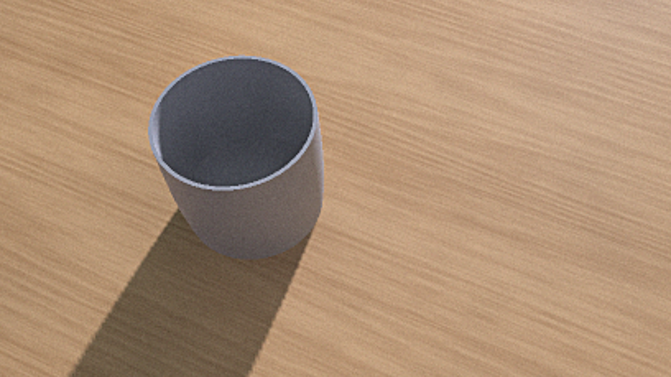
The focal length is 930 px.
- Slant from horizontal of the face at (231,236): 86 degrees
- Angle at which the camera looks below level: 56 degrees
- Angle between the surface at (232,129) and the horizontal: 85 degrees
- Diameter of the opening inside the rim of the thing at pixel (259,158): 5.1 centimetres
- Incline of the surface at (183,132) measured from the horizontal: 88 degrees
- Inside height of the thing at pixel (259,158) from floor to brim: 4.0 centimetres
